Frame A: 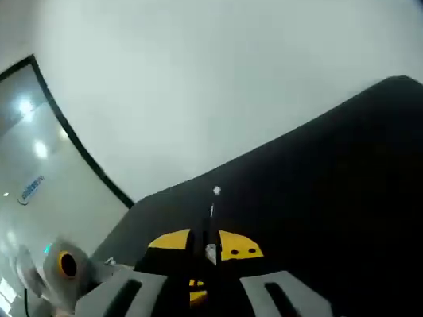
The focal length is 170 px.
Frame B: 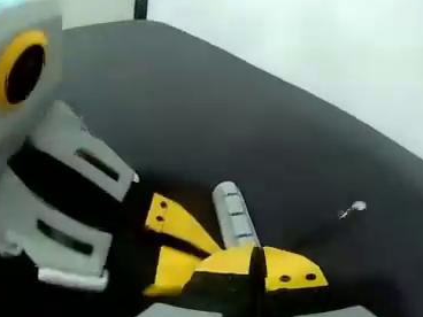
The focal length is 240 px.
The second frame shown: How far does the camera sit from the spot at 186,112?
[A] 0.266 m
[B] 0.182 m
[A] 0.266 m
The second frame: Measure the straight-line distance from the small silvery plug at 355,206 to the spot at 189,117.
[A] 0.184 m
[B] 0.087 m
[A] 0.184 m
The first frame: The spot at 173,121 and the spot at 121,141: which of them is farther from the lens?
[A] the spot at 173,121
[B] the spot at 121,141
[B] the spot at 121,141
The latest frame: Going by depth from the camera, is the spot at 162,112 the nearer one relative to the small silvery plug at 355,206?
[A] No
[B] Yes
[A] No
